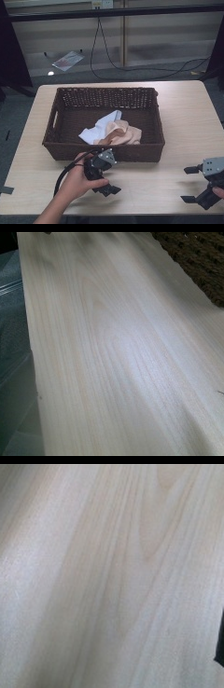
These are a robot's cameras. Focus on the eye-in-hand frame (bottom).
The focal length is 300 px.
The distance from the camera to point 90,475 is 6.1 in.
From the lens, point 170,608 is about 5.8 in away.
In this image, the depth of point 97,571 is roughly 5.5 in.
The depth of point 66,609 is 5.1 in.
Measured from the camera, point 99,475 is 6.2 in away.
Straight-line distance, point 66,609 to point 99,475: 2.9 in.
In this image, the depth of point 79,474 is roughly 6.0 in.
Point 187,612 sits 5.9 in from the camera.
